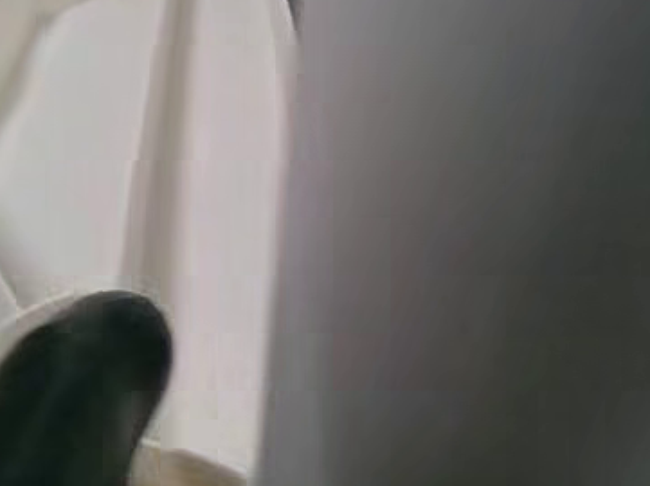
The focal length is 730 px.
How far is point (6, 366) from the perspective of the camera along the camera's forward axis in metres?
0.063

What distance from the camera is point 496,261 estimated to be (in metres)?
0.063

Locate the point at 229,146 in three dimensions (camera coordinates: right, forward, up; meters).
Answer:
(-0.037, 0.272, 0.037)

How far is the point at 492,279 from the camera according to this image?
63mm

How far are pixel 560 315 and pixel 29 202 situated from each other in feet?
0.689

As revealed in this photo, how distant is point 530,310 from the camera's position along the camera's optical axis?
0.203 ft

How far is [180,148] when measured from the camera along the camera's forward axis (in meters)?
0.272

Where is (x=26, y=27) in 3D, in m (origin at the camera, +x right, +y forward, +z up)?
(-0.146, 0.342, 0.105)

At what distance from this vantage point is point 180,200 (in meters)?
0.243

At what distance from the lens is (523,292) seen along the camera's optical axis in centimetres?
6.2

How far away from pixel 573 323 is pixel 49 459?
43mm

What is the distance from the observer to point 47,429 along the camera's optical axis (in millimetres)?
55

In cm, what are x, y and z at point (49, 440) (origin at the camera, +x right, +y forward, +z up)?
(-2.1, 5.5, -1.5)

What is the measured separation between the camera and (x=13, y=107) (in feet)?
0.933
